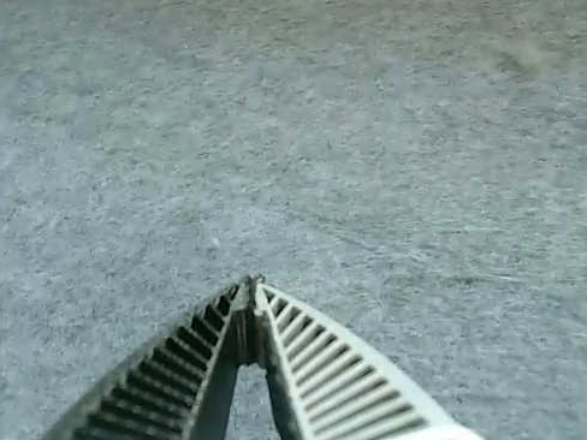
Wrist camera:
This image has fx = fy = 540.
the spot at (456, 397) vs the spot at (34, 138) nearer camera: the spot at (456, 397)
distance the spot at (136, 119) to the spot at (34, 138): 6.4 centimeters
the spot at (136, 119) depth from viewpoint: 32.7 centimeters
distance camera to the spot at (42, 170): 30.7 centimeters
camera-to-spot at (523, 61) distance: 30.9 centimeters
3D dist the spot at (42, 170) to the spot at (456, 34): 26.0 centimeters
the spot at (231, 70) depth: 34.6 centimeters
